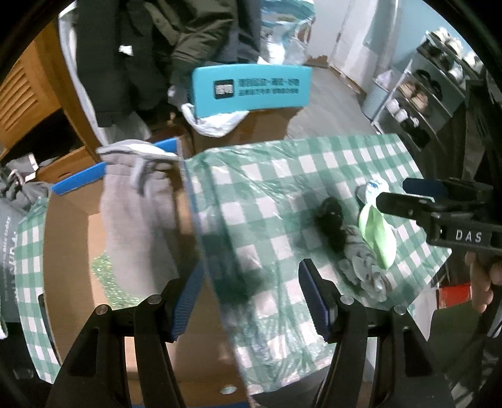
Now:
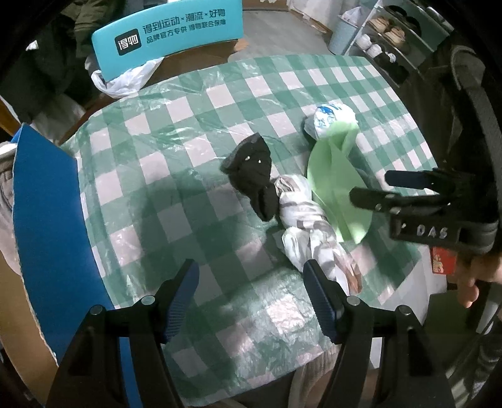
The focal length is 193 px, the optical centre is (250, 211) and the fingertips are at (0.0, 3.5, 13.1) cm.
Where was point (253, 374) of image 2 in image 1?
[320, 358]
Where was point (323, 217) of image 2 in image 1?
[370, 252]
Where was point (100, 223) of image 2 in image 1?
[225, 239]
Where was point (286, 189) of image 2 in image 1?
[350, 233]
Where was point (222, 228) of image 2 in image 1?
[310, 254]
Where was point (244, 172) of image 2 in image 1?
[327, 220]
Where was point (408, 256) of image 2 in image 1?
[417, 283]
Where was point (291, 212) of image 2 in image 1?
[353, 247]
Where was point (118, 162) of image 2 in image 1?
[239, 196]
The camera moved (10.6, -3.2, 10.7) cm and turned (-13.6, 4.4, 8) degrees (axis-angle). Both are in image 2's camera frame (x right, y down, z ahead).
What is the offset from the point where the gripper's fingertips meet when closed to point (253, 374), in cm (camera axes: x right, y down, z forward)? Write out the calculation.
In image 1: (320, 358)
Lens distortion: noticeable, but triangulation still works here
Corrected for the turn = (320, 358) rotated by (13.6, -4.4, -8) degrees = (310, 285)
Parallax in y = 285 - 374 = -89 px
Pixels from centre = 285 - 211 = 74 px
Depth = (focal length · move down - pixels from centre · move ahead) / parallax = (193 · (-3.2) - 74 · 10.7) / (-89) = (-617.6 - 791.8) / (-89) = -1409.4 / (-89) = 15.8 cm
Right of the camera ≈ 0.4 cm
Down from the camera ≈ 18.2 cm
From the fingertips = (right, down, depth) - fingertips = (0.4, 18.2, 15.8) - (0.0, 3.5, 13.1) = (0.4, 14.7, 2.7) cm
Between the fingers? no
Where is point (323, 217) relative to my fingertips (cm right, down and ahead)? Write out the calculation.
In image 1: (370, 252)
Lens distortion: too large to triangulate
Estimated depth ≈ 17.1 cm
Right of the camera ≈ 6.8 cm
Down from the camera ≈ 0.6 cm
From the fingertips = (right, down, depth) - fingertips = (6.8, 0.6, 17.1) - (0.0, 3.5, 13.1) = (6.8, -2.9, 4.0) cm
Between the fingers? no
